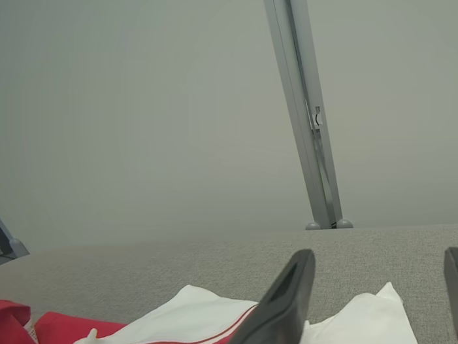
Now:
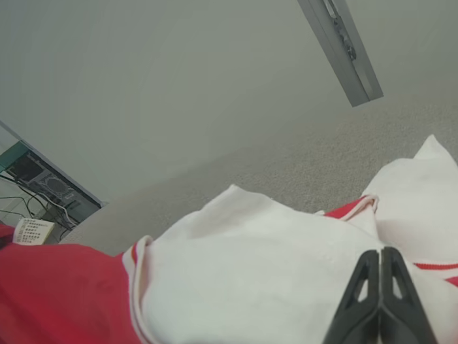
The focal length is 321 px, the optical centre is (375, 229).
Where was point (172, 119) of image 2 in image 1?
[136, 183]
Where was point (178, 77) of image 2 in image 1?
[160, 152]
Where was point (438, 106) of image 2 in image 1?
[392, 254]
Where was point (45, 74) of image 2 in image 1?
[21, 108]
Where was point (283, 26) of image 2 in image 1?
[274, 145]
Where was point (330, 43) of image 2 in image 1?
[309, 168]
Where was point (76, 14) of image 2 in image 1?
[86, 74]
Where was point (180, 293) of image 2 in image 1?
out of view
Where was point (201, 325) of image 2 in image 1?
out of view
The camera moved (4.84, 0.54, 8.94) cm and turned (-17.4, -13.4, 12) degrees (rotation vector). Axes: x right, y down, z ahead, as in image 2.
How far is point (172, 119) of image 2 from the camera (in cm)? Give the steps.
In image 1: (136, 183)
Lens distortion: small
With the camera's turn undone = (136, 183) rotated by (17.4, 13.4, -12) degrees = (212, 132)
Parallax in x = 212 - 172 = 40 px
Pixels from centre = 212 - 375 = -163 px
Depth = (focal length * move right - pixels from centre * move ahead) / parallax = (321 * 4.84 - (-163) * 8.94) / 40 = (1553.64 - (-1457.22)) / 40 = 3010.86 / 40 = 75.3 cm
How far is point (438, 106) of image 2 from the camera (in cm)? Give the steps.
In image 1: (392, 254)
Lens distortion: small
With the camera's turn undone = (392, 254) rotated by (17.4, 13.4, -12) degrees = (466, 142)
Parallax in y = 142 - 106 = 36 px
Pixels from centre = 142 - 229 = -87 px
Depth = (focal length * move down - pixels from centre * move ahead) / parallax = (321 * 0.54 - (-87) * 8.94) / 36 = (173.34 - (-777.78)) / 36 = 951.12 / 36 = 26.4 cm
